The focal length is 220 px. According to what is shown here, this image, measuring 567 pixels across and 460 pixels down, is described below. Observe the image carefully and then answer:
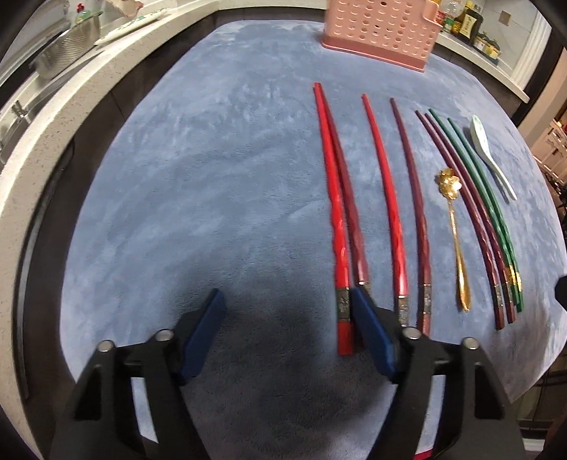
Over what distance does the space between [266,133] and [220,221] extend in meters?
0.083

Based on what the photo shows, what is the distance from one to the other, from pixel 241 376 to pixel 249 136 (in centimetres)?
16.9

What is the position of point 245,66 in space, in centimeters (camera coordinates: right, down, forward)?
(-4.7, -20.2, 21.9)

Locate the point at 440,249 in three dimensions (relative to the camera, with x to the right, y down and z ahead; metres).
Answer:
(0.113, 0.014, 0.132)

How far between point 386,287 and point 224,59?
32.3cm

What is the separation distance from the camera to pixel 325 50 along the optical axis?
0.823 feet

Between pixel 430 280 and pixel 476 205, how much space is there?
0.106 meters

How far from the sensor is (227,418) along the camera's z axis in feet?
0.298

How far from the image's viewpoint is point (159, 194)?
145mm

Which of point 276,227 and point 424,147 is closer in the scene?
point 276,227

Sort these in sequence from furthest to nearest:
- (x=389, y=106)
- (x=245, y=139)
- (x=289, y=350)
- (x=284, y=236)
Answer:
(x=389, y=106)
(x=245, y=139)
(x=284, y=236)
(x=289, y=350)

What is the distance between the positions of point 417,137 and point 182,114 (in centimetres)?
23.1

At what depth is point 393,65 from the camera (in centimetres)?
24.8

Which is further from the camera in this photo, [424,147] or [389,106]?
[389,106]

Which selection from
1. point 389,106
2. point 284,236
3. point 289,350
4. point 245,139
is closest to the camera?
point 289,350

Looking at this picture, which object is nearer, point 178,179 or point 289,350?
point 289,350

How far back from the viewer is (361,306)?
9.7 cm

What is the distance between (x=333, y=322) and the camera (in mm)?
115

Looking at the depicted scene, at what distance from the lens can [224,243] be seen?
0.433 ft

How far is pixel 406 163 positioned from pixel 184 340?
7.59 inches

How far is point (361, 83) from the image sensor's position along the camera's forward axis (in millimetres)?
209

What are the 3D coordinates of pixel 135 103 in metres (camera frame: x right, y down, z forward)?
(-0.240, -0.204, 0.257)

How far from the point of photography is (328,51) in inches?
9.79
